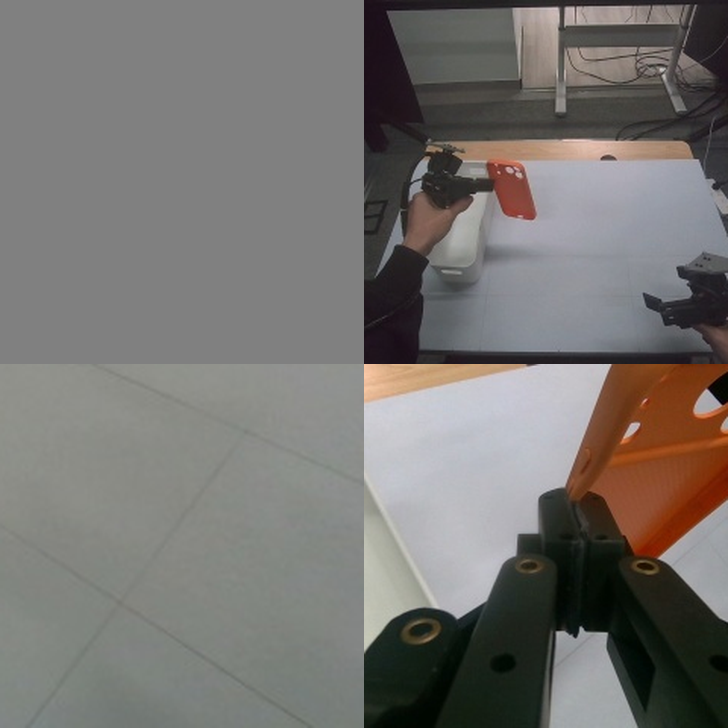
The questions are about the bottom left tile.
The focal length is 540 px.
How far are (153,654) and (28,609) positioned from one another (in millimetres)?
50

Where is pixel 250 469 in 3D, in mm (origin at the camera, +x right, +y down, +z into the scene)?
(27, -31, 227)

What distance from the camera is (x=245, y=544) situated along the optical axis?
0.21 m

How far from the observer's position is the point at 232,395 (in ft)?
0.80

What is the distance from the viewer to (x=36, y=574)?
8.17 inches

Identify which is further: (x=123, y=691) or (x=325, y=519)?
(x=325, y=519)

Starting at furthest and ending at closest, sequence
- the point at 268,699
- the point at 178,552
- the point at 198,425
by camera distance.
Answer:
the point at 198,425 → the point at 178,552 → the point at 268,699

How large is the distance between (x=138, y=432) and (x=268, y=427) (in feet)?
0.18

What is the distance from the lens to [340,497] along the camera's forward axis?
22.0 cm

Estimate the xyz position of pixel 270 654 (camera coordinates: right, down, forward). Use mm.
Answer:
(29, 37, 194)

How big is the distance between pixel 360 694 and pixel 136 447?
12.6 centimetres

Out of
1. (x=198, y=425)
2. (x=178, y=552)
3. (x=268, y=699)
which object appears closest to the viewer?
(x=268, y=699)

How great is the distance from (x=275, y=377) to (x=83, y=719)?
166 millimetres

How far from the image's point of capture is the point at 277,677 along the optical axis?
191mm

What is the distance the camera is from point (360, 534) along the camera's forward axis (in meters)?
0.21

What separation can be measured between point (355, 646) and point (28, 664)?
11.3 centimetres

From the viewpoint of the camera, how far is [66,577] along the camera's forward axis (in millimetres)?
207

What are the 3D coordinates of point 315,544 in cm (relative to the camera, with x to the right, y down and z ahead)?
(4.8, -0.1, 21.2)

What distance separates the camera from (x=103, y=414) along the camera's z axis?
241 millimetres

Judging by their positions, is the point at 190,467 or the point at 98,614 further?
the point at 190,467

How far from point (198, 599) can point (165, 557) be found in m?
0.02

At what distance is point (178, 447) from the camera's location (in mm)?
232
